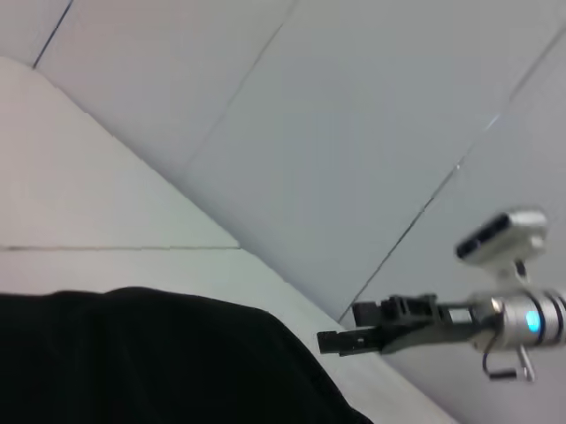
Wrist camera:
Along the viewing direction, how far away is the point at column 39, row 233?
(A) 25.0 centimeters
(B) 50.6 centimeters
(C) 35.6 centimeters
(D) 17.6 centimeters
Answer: (B)
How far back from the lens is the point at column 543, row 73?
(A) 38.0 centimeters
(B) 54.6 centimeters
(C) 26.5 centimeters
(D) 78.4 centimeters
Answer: (D)
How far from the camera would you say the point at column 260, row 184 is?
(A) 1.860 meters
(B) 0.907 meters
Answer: (B)
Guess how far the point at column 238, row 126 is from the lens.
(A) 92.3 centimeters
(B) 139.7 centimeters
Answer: (A)
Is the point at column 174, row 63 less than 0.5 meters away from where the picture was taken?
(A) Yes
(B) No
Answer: (B)
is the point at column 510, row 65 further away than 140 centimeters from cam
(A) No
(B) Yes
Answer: (A)
